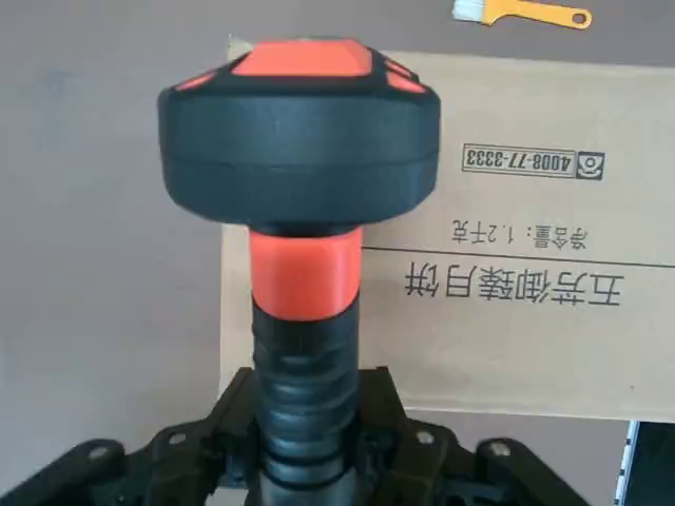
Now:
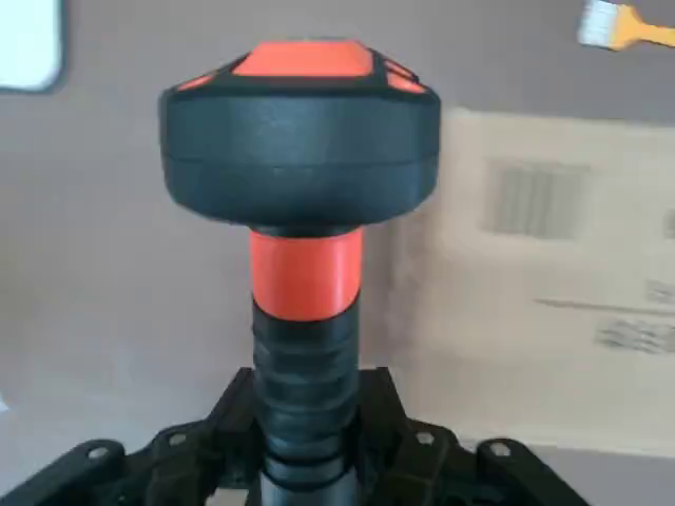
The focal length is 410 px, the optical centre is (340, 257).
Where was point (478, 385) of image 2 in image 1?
hidden
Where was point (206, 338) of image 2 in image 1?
[93, 333]
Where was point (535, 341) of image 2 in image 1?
hidden
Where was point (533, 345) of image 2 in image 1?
hidden
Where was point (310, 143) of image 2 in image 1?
moved
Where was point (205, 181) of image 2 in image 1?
on the gripper
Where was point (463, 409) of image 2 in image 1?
hidden
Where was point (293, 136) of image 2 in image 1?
moved
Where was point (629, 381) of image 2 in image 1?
[444, 331]
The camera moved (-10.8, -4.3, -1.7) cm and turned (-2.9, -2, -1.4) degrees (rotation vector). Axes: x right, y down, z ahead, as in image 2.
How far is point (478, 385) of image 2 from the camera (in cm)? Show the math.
In image 1: hidden, so can't triangulate
Estimated depth ~ 25.1 cm
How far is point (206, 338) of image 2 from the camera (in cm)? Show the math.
In image 1: (93, 333)
Lens distortion: small
With the camera's turn undone = (93, 333) rotated by (2.9, 2, 1.4) degrees = (112, 305)
Parallax in x = 112 - 206 = -94 px
Pixels from centre = 112 - 340 = -228 px
Depth = (focal length * move right - pixels from centre * move ahead) / parallax = (410 * (-10.8) - (-228) * (-1.7)) / (-94) = (-4428 - 387.6) / (-94) = -4815.6 / (-94) = 51.2 cm
